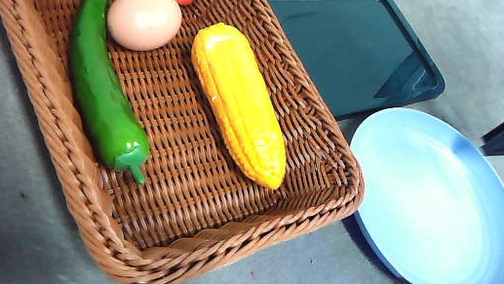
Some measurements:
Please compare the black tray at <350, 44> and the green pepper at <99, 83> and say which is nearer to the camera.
green pepper
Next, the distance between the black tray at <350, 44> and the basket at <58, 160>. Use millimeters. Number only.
365
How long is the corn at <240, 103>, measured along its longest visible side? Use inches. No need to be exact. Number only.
5
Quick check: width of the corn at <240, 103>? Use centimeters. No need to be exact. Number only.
4
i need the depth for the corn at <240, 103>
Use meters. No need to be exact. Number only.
0.32
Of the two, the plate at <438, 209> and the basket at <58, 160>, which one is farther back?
plate
